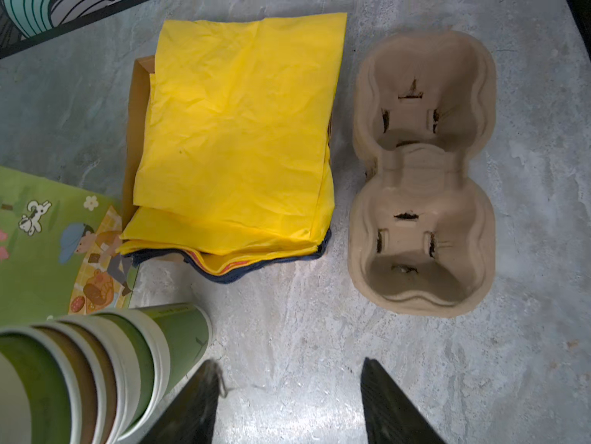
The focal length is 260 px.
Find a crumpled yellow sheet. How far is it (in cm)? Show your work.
Pixel: (241, 151)
Edges: (223, 275), (240, 23)
Size in the image = √((240 − 223)² + (275 − 23)²) = 253 px
Physical size ≈ 24.2 cm
Depth = focal length × physical size ÷ size in the image = 260 × 24.2 ÷ 253 = 24.9 cm
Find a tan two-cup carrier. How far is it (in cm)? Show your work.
Pixel: (424, 172)
Edges: (420, 315), (425, 31)
Size in the image = √((425 − 420)² + (315 − 31)²) = 284 px
Physical size ≈ 21.1 cm
Depth = focal length × physical size ÷ size in the image = 260 × 21.1 ÷ 284 = 19.3 cm
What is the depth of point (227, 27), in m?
0.270
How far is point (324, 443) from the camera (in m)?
0.267
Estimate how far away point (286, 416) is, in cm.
27.5
